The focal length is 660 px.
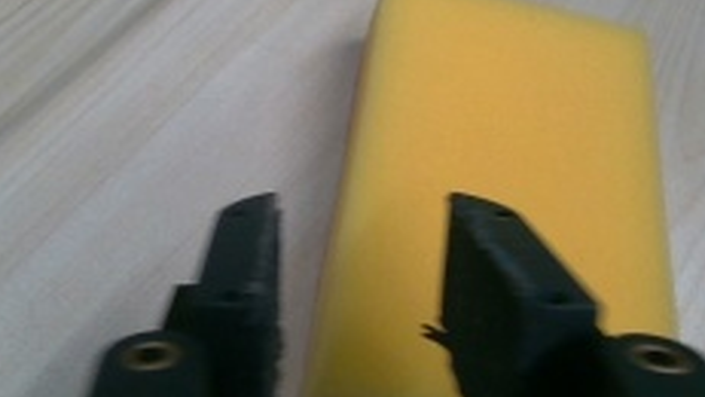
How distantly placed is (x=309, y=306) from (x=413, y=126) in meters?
0.048

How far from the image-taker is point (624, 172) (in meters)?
0.161

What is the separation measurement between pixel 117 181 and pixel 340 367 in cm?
7.5

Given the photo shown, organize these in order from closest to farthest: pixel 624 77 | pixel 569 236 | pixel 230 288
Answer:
pixel 230 288 < pixel 569 236 < pixel 624 77

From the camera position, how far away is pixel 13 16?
0.578 ft

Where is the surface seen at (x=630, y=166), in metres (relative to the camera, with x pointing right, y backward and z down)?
(0.066, -0.162, -0.008)

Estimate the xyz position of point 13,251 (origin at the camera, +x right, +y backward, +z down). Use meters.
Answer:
(-0.078, -0.147, 0.012)

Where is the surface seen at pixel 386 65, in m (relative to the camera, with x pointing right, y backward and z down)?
(0.008, -0.160, -0.032)

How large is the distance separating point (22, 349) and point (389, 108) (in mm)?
97

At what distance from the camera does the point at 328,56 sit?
0.191 meters

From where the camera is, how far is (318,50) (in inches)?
7.55

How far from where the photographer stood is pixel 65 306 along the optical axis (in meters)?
0.144

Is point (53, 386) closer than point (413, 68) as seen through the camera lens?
Yes

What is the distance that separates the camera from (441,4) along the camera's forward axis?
0.563 feet

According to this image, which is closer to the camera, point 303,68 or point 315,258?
point 315,258

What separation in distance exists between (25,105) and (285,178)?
2.73 inches

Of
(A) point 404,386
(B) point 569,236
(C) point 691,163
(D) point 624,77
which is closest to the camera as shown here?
(A) point 404,386

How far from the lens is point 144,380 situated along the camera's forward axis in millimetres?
63

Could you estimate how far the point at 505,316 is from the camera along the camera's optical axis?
0.080m

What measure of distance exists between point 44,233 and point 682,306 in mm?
160

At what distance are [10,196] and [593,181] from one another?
0.138 metres

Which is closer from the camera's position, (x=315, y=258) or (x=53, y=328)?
(x=53, y=328)

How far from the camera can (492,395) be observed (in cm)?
8.3
